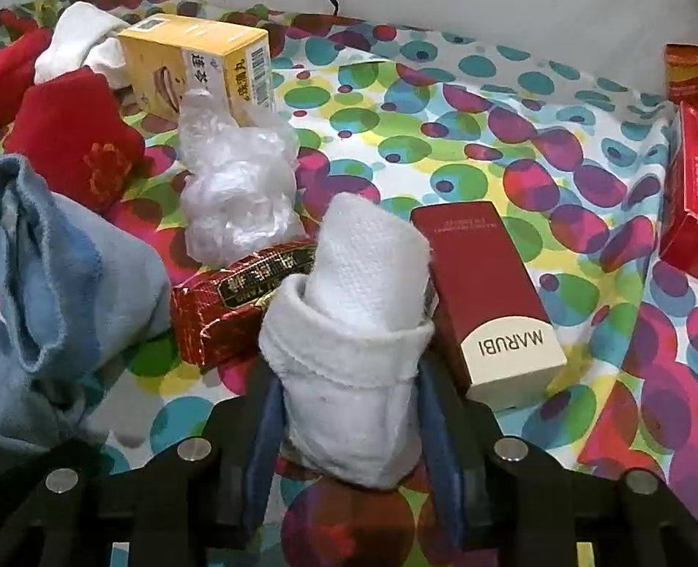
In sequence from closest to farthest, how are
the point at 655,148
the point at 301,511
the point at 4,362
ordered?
the point at 4,362, the point at 301,511, the point at 655,148

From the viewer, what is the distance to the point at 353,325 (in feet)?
0.321

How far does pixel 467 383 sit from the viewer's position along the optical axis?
0.106 metres

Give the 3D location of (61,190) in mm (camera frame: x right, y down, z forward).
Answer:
(-111, -34, 145)

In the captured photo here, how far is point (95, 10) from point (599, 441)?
341mm

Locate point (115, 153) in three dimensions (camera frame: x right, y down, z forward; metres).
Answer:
(-0.099, -0.053, 0.165)

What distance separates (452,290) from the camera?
0.119 meters

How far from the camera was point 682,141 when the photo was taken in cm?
16.9

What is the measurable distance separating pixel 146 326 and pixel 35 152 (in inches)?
3.35

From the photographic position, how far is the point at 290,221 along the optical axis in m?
0.143

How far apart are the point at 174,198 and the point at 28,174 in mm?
87

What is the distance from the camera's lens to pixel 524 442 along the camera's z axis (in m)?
0.080

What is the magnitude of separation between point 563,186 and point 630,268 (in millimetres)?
63

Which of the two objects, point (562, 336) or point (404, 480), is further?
point (562, 336)

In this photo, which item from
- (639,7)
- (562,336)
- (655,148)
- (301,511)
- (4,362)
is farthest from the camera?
(639,7)

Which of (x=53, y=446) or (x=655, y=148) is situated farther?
(x=655, y=148)

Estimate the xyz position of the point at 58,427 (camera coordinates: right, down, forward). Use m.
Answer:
(-0.079, 0.041, 0.100)

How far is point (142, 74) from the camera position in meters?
0.199

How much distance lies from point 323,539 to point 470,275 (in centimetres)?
8.3

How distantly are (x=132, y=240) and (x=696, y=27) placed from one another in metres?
0.351

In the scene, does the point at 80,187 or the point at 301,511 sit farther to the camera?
the point at 80,187

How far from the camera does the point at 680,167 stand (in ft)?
0.529

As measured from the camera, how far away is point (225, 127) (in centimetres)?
14.7
